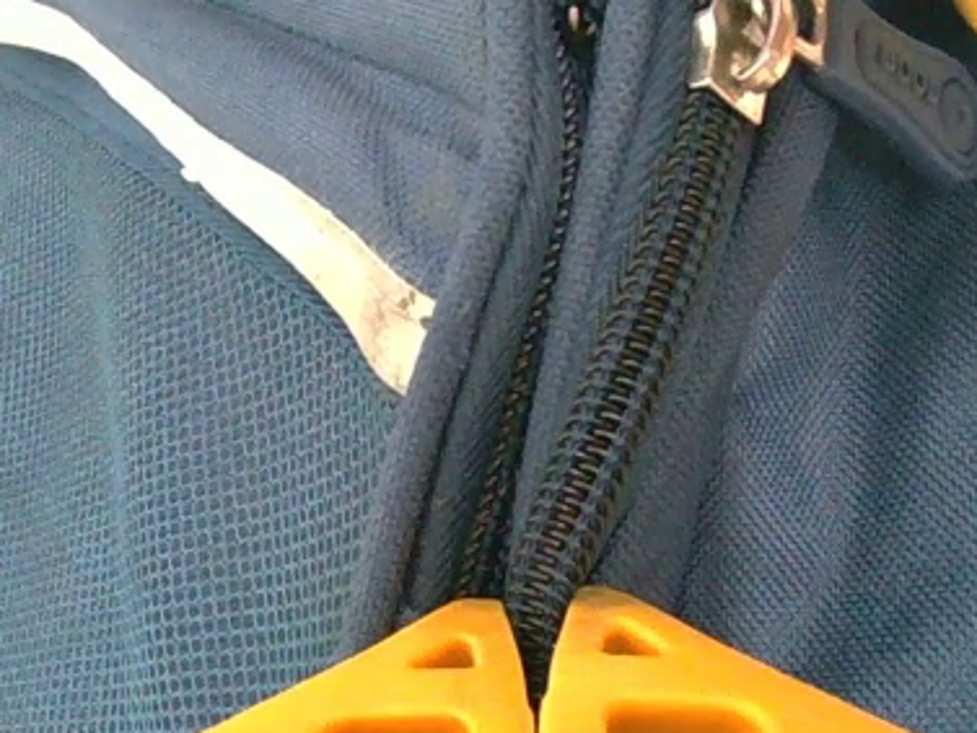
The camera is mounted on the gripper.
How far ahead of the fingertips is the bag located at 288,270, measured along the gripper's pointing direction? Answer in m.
0.033 metres or so.

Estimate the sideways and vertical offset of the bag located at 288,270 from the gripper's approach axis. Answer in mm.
The gripper should go 27 millimetres left and 23 millimetres up.

